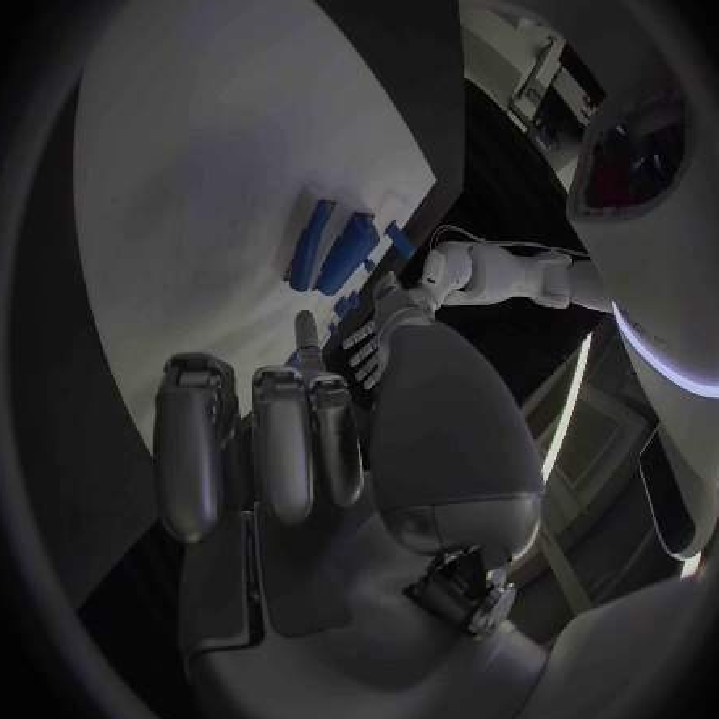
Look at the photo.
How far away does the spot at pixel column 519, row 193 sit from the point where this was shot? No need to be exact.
0.89m.

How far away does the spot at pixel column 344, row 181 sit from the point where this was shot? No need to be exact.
0.14m.

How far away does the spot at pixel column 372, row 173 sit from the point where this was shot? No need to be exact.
0.16m.

